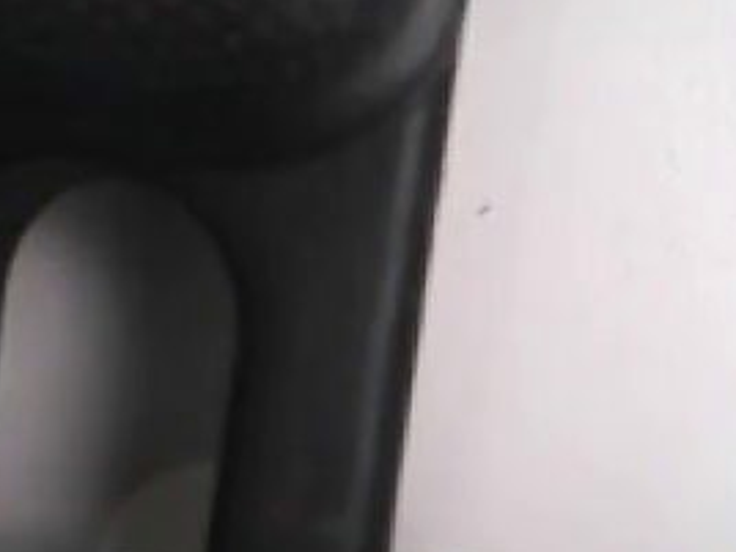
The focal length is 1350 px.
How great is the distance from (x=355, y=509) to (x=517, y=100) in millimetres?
55

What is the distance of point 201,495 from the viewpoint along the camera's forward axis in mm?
138

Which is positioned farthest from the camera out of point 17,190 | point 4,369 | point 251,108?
point 4,369

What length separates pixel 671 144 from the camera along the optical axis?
0.139 metres

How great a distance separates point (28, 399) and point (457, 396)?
44 mm

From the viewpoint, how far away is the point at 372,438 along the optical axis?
10.2 centimetres

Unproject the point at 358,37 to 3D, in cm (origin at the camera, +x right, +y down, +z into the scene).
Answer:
(-0.1, -1.5, 8.7)

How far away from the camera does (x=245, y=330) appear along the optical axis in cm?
10.0

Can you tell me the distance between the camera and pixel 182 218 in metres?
0.138

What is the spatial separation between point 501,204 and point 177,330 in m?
0.035

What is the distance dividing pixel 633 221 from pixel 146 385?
5.2 centimetres

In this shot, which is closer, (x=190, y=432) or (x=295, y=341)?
(x=295, y=341)

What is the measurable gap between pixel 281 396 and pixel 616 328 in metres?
0.051

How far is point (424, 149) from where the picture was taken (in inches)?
4.03

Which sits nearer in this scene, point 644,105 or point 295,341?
point 295,341

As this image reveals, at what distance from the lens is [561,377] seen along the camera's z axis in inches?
5.50

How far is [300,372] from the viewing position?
0.328 feet

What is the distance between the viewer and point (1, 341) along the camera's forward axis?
137mm

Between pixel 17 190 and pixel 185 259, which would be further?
pixel 185 259

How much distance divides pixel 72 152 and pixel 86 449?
0.051m

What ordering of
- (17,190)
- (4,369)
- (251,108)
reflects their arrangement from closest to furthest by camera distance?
(251,108), (17,190), (4,369)

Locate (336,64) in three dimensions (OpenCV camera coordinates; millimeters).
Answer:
(-2, -14, 88)

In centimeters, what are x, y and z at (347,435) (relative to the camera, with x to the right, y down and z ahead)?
(-0.2, 1.2, 10.0)
